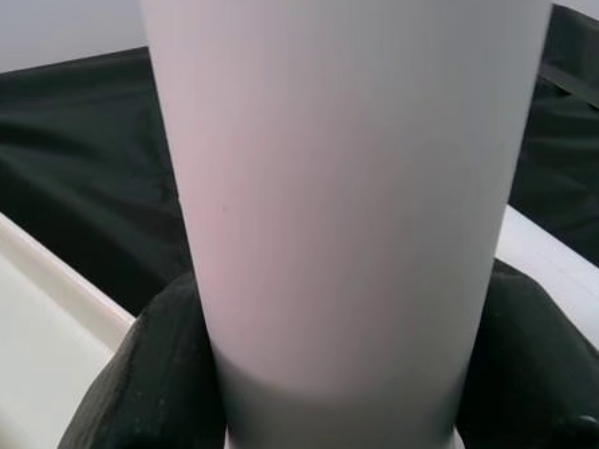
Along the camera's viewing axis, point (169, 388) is 61 mm out.
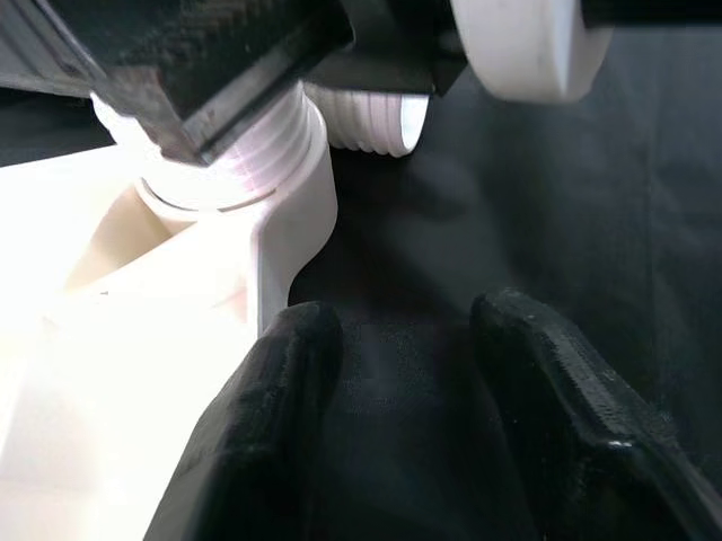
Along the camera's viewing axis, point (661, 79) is 149 mm out.
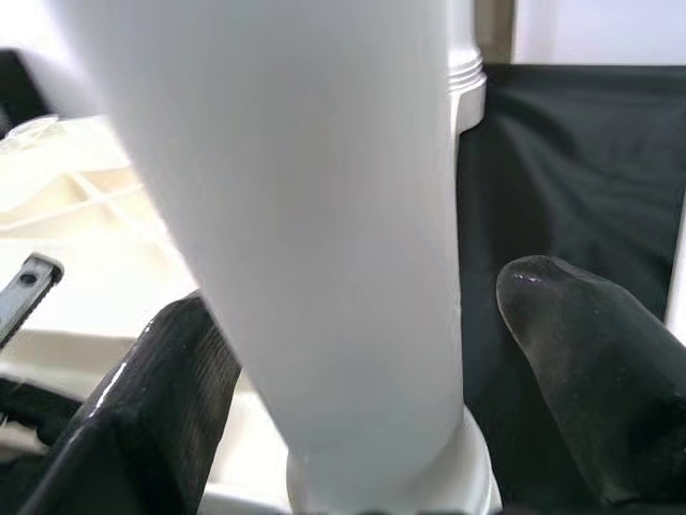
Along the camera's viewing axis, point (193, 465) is 64 mm out.
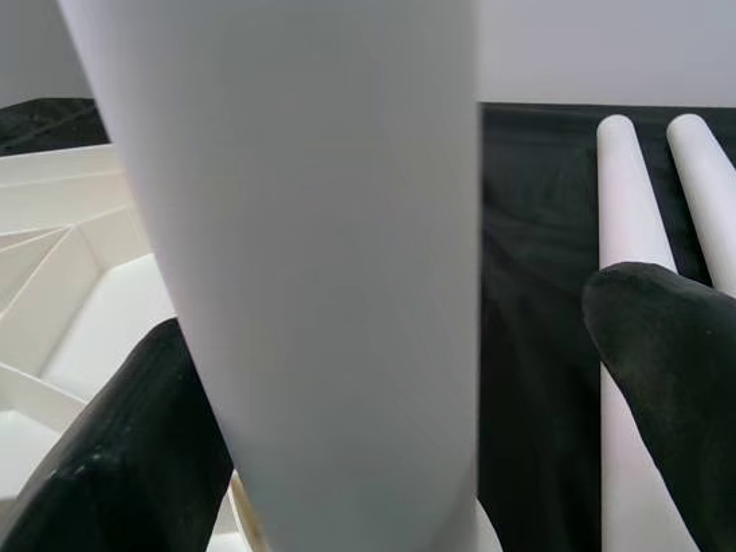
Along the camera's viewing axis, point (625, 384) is 86 mm out.
